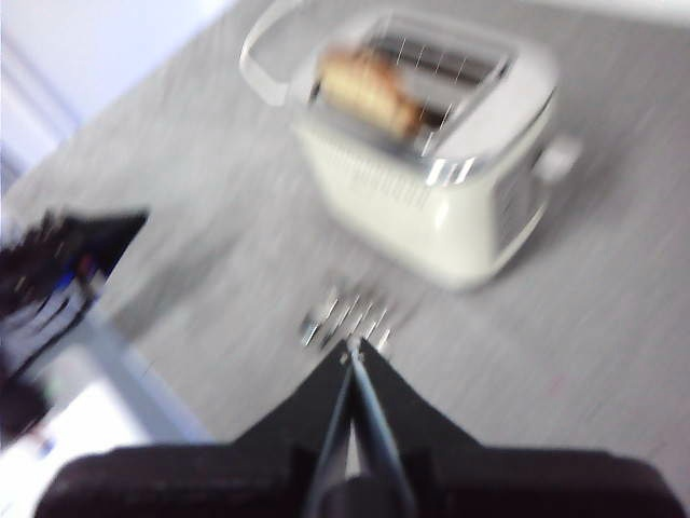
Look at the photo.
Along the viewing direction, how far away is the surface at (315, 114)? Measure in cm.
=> 45.7
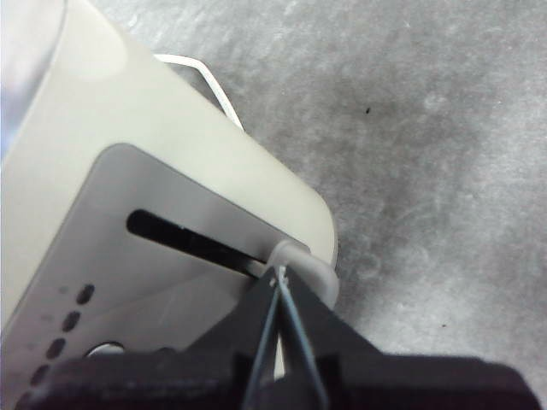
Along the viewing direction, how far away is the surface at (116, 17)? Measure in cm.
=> 46.3
